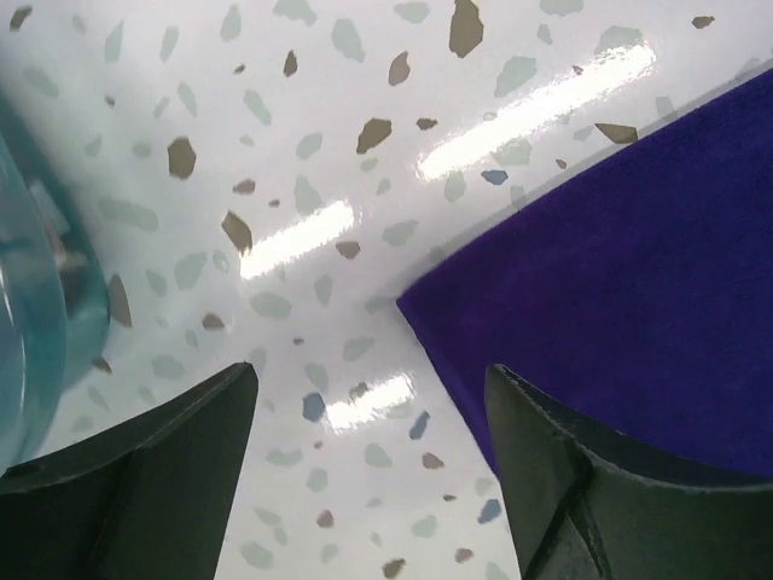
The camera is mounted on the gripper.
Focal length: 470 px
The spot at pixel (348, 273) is 0.0 centimeters above the tabletop.
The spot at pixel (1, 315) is 8.6 centimeters above the tabletop.
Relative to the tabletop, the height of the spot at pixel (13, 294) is 8.1 centimeters.
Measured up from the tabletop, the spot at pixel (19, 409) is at 8.6 centimeters.
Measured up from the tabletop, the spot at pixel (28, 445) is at 8.1 centimeters.
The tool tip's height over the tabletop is 7.7 centimeters.
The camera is 21.6 centimeters above the tabletop.
